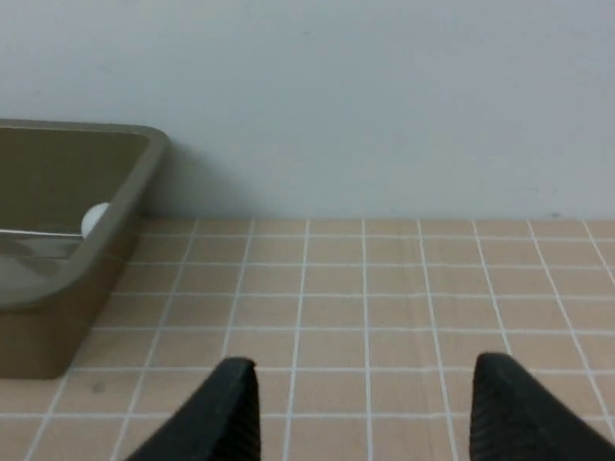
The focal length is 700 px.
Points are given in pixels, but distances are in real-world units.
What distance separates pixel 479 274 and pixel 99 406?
0.29 m

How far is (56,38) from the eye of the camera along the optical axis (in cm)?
54.9

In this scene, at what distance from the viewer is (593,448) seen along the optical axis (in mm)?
83

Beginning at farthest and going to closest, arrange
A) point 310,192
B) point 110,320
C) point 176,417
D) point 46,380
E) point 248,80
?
point 310,192
point 248,80
point 110,320
point 46,380
point 176,417

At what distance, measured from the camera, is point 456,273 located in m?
0.55

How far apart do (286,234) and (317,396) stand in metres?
0.19

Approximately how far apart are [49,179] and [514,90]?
38.2 cm

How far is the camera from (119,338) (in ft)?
1.61

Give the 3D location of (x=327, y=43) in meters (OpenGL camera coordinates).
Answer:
(0.015, 0.143, -0.537)

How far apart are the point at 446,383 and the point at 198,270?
21.6cm

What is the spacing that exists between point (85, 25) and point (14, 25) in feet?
0.18

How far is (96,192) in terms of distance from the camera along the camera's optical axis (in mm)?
588

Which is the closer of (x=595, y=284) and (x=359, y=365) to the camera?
(x=359, y=365)

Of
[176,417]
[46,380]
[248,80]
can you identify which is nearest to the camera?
[176,417]

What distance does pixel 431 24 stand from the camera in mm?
524

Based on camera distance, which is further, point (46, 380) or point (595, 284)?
point (595, 284)

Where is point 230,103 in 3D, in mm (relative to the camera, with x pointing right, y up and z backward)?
(-62, 102, -570)

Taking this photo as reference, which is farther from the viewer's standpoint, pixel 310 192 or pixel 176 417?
pixel 310 192

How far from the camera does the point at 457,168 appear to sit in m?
0.59

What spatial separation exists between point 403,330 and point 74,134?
0.30 metres

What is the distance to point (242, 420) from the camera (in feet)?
0.33

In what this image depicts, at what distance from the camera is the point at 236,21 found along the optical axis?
532 millimetres

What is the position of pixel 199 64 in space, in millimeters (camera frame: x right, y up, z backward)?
(-84, 129, -554)
